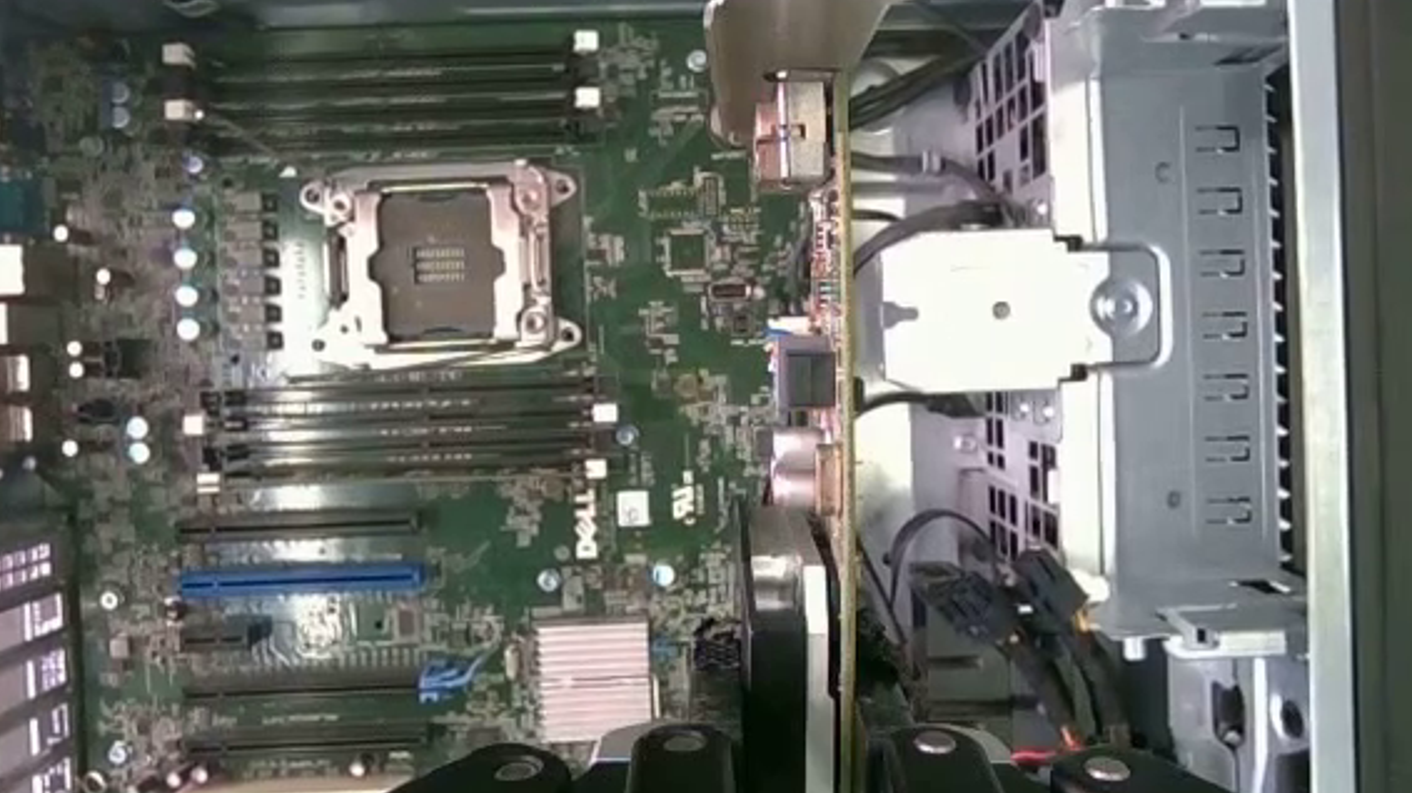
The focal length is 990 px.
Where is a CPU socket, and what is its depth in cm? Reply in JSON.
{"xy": [437, 248], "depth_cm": 36.6}
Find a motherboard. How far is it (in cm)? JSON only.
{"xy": [405, 422], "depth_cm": 36.8}
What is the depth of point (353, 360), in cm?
36.7
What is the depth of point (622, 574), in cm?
37.3
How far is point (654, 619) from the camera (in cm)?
37.4
